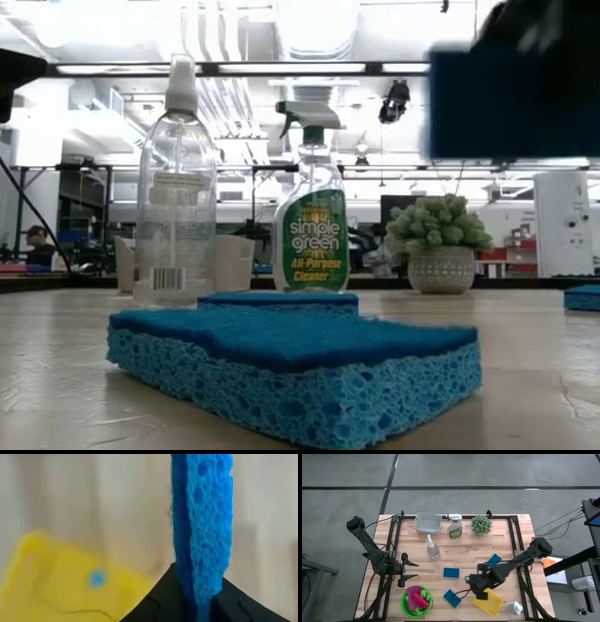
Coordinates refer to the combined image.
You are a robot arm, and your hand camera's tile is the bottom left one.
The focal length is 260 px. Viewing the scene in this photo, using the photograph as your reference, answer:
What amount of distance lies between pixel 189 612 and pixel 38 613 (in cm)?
21.5

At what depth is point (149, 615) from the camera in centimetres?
6.4

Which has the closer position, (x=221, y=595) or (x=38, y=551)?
(x=221, y=595)

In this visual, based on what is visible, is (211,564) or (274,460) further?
(274,460)

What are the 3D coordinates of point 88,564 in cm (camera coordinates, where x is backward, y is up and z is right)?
(-23.8, -2.4, -5.5)

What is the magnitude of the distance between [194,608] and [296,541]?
19.2 centimetres

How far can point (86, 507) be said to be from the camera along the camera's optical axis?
0.755 ft

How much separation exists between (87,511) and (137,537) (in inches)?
1.97

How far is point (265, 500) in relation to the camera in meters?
0.218

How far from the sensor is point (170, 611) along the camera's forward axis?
0.215 ft

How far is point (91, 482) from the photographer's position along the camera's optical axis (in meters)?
0.227

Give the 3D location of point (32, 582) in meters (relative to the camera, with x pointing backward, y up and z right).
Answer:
(-0.244, -0.041, -0.106)

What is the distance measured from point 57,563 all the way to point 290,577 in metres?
0.215

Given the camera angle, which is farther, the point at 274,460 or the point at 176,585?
the point at 274,460

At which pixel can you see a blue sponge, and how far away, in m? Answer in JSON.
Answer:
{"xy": [201, 488], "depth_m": 0.068}

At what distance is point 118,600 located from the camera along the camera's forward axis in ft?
0.789

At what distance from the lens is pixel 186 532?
71 mm

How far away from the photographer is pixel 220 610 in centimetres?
6.7
